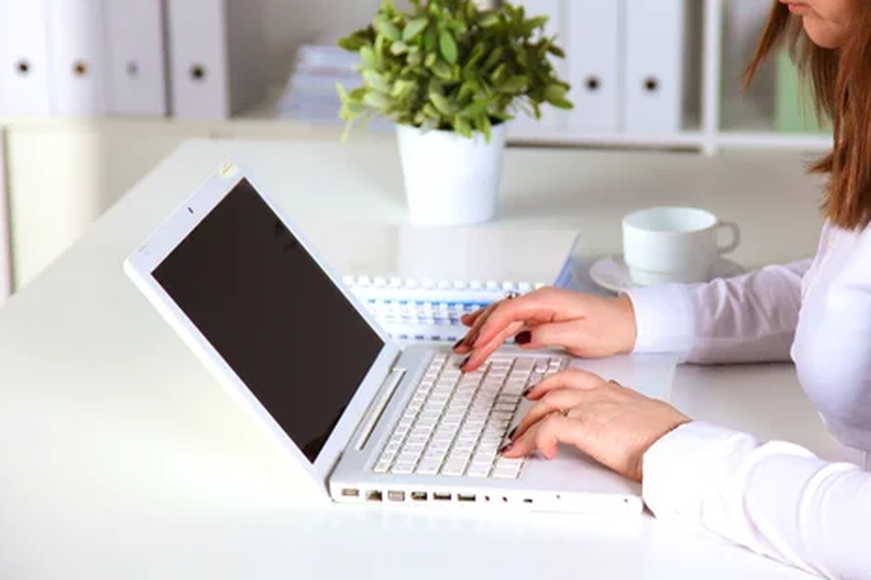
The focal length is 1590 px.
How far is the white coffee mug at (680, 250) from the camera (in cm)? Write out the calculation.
Edge pixels: (622, 248), (740, 240)
Actual size ≈ 12.0 cm
Apparent size = √((740 − 622)² + (248 − 240)²) = 118 px
Distance = focal length × actual size / apparent size = 1590 × 12.0 / 118 = 161.7 cm
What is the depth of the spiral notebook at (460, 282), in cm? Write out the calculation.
Edge pixels: (309, 241), (578, 238)
Actual size ≈ 27.4 cm
Apparent size = √((578 − 309)² + (241 − 238)²) = 269 px
Distance = focal length × actual size / apparent size = 1590 × 27.4 / 269 = 162.0 cm
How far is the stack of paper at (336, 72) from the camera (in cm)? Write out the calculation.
Edge pixels: (298, 49), (392, 128)
Actual size ≈ 23.9 cm
Apparent size = √((392 − 298)² + (128 − 49)²) = 123 px
Distance = focal length × actual size / apparent size = 1590 × 23.9 / 123 = 309.0 cm
